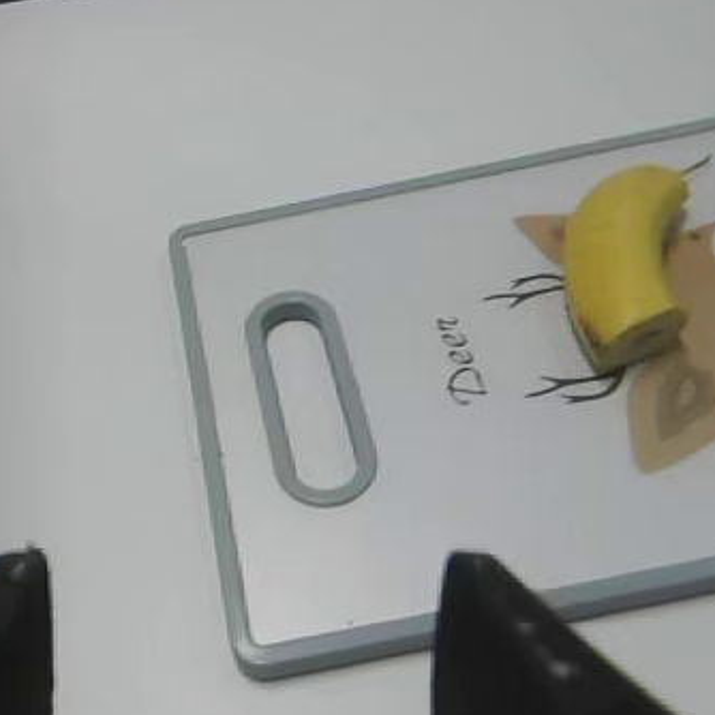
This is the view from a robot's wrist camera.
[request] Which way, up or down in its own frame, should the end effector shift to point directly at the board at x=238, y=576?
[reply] It's down.
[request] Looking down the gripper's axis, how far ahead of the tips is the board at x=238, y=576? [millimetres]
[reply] Estimated 219 mm.
